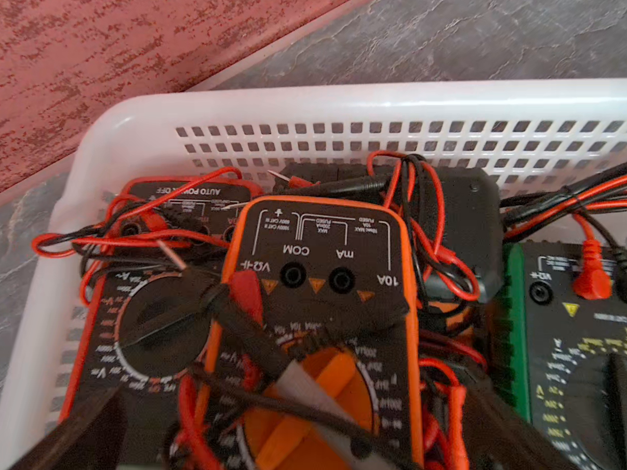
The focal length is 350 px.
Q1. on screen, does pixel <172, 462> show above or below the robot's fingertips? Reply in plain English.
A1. Pixel <172, 462> appears below the robot's fingertips in the image.

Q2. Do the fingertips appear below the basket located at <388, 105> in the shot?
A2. Yes.

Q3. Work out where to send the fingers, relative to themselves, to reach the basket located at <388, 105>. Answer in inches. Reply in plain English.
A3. The fingertips need to go 2.0 inches to the right, 2.0 inches up and 4.8 inches forward.

